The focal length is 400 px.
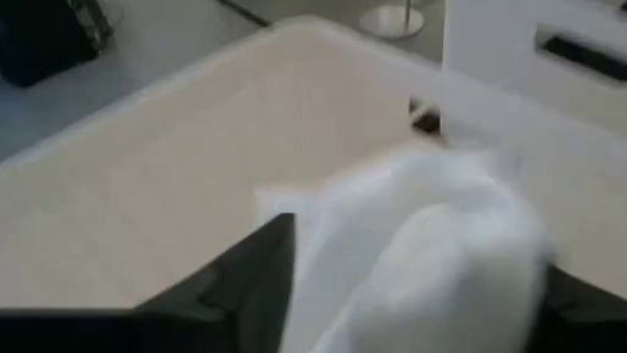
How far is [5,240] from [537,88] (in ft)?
1.249

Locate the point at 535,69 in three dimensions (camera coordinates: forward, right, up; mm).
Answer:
(306, 180, 87)

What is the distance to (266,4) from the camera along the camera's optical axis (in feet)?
8.701

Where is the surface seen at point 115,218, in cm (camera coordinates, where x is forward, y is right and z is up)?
(26.3, -12.8, -2.7)

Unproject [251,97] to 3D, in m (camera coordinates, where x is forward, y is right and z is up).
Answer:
(0.288, -0.045, 0.057)

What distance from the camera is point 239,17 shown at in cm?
256.6

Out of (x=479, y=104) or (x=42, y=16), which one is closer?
(x=479, y=104)

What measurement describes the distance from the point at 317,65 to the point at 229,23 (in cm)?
246.9

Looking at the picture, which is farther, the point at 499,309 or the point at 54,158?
the point at 54,158

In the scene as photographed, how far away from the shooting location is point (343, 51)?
279 mm

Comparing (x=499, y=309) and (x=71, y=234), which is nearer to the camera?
(x=499, y=309)

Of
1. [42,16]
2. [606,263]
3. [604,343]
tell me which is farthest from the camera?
[42,16]

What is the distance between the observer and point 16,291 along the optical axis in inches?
9.33

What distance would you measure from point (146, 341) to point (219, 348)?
0.020m

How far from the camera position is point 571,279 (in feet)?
0.219

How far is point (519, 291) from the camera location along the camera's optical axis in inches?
2.63

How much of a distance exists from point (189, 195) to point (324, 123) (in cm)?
12.3

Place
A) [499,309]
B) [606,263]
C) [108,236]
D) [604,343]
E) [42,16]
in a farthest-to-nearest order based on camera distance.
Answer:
[42,16]
[108,236]
[606,263]
[499,309]
[604,343]

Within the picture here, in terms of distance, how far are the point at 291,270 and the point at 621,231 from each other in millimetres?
169

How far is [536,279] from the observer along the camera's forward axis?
0.218 feet

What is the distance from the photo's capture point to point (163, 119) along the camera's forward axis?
252 millimetres

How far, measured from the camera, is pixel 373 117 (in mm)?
288

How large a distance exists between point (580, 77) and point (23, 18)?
8.570 feet
